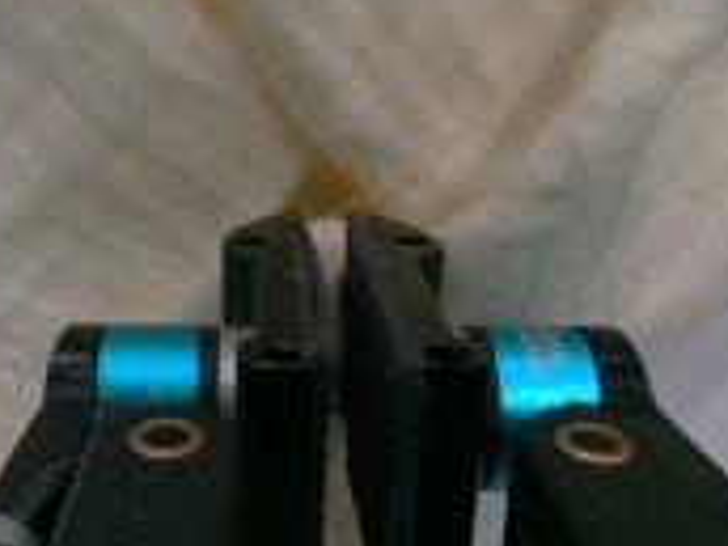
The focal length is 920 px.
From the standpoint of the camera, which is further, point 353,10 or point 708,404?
point 708,404

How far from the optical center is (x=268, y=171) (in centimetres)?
12.4

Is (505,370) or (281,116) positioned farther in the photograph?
(281,116)

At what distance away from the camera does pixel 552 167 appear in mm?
117

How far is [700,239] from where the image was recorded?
13.9 centimetres

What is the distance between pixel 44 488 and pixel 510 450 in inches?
1.53

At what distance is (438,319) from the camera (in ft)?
0.281

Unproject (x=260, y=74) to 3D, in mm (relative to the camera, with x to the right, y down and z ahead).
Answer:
(-14, -26, 119)

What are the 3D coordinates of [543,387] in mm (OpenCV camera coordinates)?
(15, 10, 82)

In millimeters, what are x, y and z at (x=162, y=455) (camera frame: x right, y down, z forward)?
(-15, 14, 69)

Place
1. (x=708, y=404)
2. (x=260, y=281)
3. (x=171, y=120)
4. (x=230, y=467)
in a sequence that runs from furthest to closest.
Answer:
(x=708, y=404)
(x=171, y=120)
(x=260, y=281)
(x=230, y=467)

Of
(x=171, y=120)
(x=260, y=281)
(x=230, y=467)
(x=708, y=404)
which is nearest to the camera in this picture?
(x=230, y=467)

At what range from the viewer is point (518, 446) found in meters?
0.075

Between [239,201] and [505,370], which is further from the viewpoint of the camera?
[239,201]

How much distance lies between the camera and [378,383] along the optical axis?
8.6cm

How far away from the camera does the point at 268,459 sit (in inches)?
3.12

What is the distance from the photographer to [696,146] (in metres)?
0.143

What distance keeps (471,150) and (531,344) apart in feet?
0.160

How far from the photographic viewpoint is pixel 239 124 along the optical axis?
4.69 inches

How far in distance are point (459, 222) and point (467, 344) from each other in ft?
0.129

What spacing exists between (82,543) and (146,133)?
2.61 inches

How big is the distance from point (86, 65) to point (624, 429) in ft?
0.241

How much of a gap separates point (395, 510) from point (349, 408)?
0.015 metres
